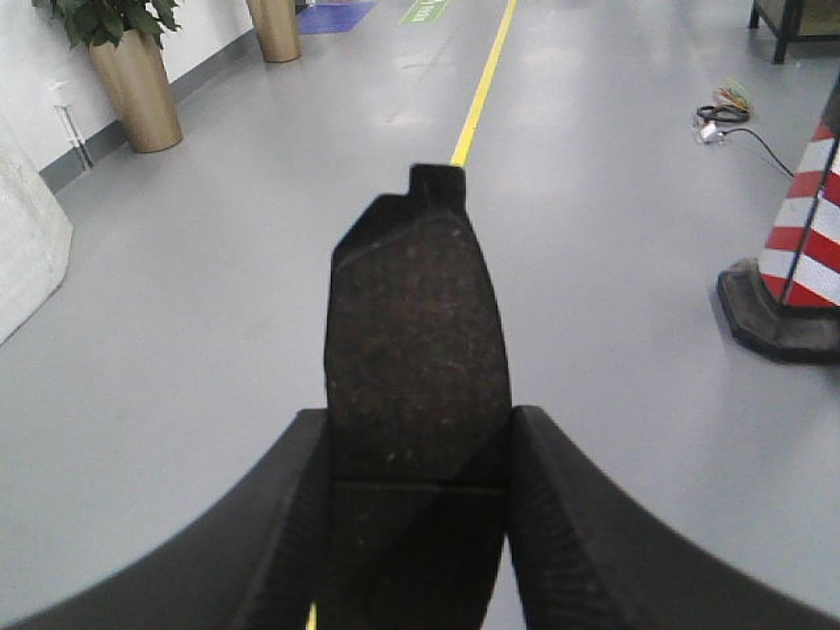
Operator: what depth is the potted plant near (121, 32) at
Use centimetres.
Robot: 268.3 centimetres.
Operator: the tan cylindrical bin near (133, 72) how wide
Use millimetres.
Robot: 257 millimetres.
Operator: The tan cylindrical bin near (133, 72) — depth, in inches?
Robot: 111.4 inches.
